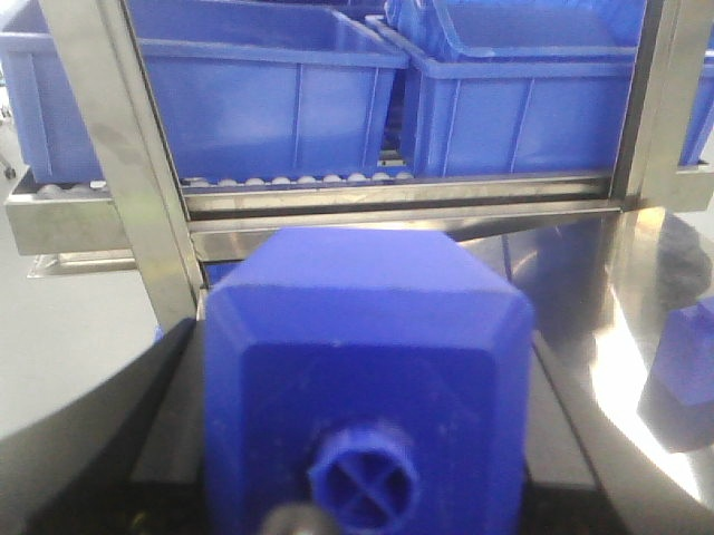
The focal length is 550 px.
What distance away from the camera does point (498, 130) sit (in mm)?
728

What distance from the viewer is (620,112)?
2.438ft

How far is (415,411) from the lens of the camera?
7.0 centimetres

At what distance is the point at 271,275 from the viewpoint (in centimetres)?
8.2

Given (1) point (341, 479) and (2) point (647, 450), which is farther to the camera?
(2) point (647, 450)

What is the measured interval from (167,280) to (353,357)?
1.974 ft

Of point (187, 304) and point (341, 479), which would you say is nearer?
point (341, 479)

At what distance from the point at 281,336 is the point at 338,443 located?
15 mm

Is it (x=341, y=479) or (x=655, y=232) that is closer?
(x=341, y=479)

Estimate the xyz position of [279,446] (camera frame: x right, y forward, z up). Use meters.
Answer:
(-0.008, 0.071, -0.026)

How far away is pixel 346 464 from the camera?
6.9 centimetres

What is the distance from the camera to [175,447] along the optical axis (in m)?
0.081

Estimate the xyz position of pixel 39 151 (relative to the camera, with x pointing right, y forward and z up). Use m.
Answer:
(-0.348, 0.636, 0.105)

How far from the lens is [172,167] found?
589 millimetres

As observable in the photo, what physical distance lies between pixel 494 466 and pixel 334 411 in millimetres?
21

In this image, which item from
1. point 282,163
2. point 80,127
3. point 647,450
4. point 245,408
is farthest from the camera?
point 282,163

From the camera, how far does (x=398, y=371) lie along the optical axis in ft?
0.224

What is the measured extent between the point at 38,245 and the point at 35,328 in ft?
4.588

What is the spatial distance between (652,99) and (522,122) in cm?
14.8

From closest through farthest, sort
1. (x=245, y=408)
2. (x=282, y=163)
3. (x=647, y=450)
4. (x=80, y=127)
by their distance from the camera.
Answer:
1. (x=245, y=408)
2. (x=647, y=450)
3. (x=80, y=127)
4. (x=282, y=163)

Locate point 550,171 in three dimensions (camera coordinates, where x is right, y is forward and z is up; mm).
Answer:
(286, 774, 100)

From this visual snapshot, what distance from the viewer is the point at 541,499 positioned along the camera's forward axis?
0.072 metres

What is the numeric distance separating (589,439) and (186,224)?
578mm
